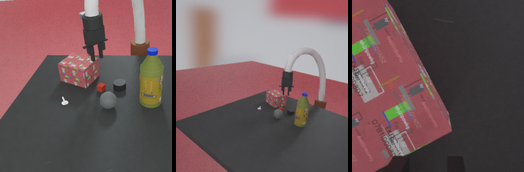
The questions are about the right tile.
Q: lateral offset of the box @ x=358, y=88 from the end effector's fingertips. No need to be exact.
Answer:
left: 0.05 m
